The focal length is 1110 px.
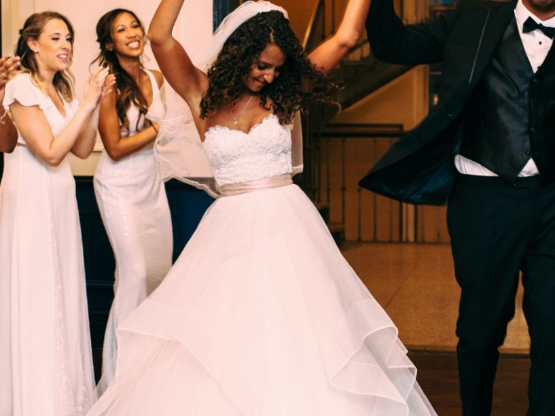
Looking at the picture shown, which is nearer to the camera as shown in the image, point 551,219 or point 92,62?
point 551,219

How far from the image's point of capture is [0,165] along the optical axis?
546 cm

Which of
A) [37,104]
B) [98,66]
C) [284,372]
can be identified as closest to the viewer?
[284,372]

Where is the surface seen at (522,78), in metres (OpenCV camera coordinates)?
(0.82, -0.44, 3.71)

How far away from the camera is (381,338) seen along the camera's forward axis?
11.6 feet

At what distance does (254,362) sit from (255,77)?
3.10 ft

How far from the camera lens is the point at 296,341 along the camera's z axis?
3375 millimetres

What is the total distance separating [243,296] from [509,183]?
98 cm

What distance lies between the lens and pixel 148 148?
5087mm

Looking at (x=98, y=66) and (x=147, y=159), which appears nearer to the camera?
(x=147, y=159)

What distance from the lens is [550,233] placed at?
3704mm

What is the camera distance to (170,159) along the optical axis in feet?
16.2

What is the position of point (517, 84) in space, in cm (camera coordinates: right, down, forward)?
(81, -42, 371)

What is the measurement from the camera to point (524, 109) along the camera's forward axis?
3.70 m

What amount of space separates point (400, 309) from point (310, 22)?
16.5 ft

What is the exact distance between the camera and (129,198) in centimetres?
506

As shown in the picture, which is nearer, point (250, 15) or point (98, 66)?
point (250, 15)

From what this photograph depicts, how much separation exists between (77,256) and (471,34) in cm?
204

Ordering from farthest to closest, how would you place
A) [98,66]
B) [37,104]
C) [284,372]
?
1. [98,66]
2. [37,104]
3. [284,372]

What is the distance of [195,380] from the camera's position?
3399 mm

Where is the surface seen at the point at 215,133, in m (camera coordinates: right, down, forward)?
(-0.20, -0.25, 3.66)

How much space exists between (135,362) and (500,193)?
1324 millimetres

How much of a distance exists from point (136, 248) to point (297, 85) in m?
1.59
